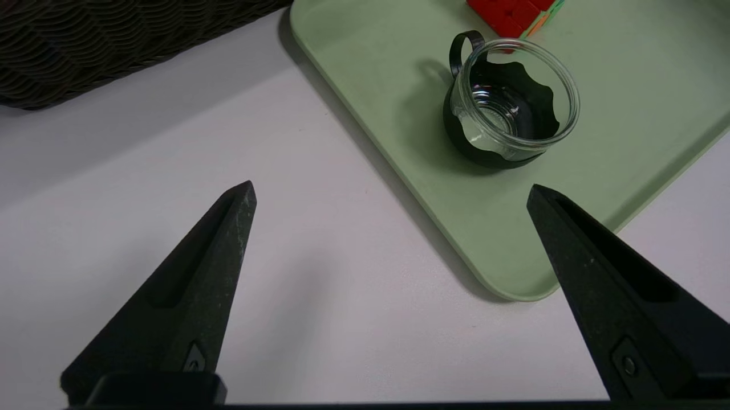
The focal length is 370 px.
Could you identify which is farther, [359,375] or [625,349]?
[359,375]

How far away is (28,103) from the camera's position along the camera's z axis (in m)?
0.209

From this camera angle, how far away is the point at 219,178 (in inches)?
8.93

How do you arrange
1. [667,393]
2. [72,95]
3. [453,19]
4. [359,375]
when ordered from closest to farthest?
[667,393] < [359,375] < [72,95] < [453,19]

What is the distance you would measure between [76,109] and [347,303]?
0.207 meters

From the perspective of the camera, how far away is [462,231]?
0.777 feet

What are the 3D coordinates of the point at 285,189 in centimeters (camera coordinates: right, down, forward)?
(-4.9, -1.1, 23.1)

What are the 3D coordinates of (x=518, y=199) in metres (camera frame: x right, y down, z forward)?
(0.105, -0.006, 0.251)

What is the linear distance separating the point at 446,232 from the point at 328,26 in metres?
0.176

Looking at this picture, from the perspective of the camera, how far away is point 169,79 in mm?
243

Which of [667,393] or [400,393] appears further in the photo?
[400,393]

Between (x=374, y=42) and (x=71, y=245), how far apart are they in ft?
0.775

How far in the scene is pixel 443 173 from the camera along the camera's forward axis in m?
0.249

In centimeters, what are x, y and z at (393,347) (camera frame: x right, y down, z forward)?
(1.7, 8.0, 21.0)

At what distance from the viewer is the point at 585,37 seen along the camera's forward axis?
0.312m

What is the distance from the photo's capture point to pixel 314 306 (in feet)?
0.692

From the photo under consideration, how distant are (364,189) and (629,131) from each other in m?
0.219

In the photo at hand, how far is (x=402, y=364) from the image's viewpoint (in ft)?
0.682

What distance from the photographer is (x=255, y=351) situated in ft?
0.652

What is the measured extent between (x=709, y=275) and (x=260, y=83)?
342 millimetres

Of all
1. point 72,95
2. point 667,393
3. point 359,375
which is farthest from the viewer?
point 72,95

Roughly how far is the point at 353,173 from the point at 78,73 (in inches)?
6.68
